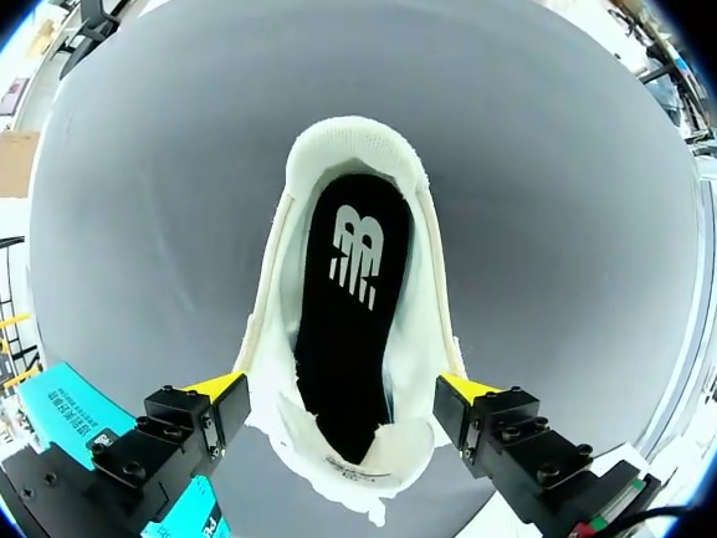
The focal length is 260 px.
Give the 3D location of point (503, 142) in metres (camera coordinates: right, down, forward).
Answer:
(0.123, -0.107, 0.178)

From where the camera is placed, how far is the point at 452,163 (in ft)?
0.599

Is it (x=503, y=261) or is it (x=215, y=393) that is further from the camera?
(x=503, y=261)

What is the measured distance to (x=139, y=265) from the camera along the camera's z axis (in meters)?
0.204

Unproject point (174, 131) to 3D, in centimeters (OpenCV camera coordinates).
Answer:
(-18.0, -14.1, 18.7)

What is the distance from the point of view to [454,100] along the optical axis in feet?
0.576

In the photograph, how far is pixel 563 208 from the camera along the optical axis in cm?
18.1

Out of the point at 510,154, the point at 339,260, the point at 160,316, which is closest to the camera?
the point at 339,260

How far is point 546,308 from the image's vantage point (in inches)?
7.57

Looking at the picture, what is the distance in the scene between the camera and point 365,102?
17.9 centimetres

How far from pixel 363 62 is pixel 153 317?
318mm

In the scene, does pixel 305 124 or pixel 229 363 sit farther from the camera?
pixel 229 363

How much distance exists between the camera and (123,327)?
0.215 m

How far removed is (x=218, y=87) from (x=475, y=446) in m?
0.312

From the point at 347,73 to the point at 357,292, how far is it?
18.0cm

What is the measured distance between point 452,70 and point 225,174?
21.9cm

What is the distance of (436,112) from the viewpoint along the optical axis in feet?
0.584
